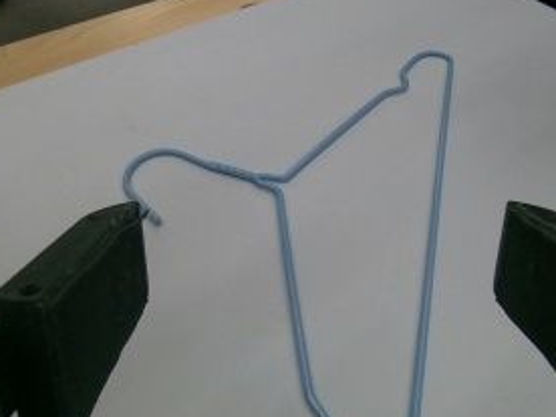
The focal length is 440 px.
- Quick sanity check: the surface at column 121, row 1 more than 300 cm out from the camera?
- no
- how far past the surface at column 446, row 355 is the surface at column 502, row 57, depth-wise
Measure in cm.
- It's 17.0 cm deeper.
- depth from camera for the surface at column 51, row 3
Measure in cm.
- The camera is 151.7 cm from the surface at column 51, row 3.
